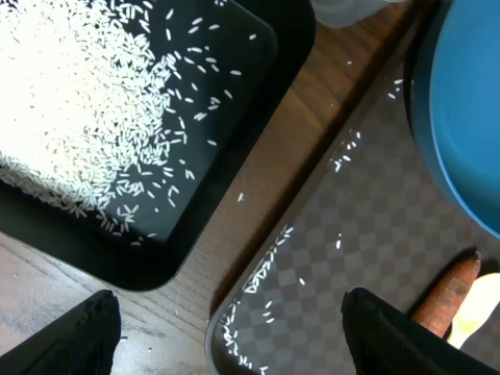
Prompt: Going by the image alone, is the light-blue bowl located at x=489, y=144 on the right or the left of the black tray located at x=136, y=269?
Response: right

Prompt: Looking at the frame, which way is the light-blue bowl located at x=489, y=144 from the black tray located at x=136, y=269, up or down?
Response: up

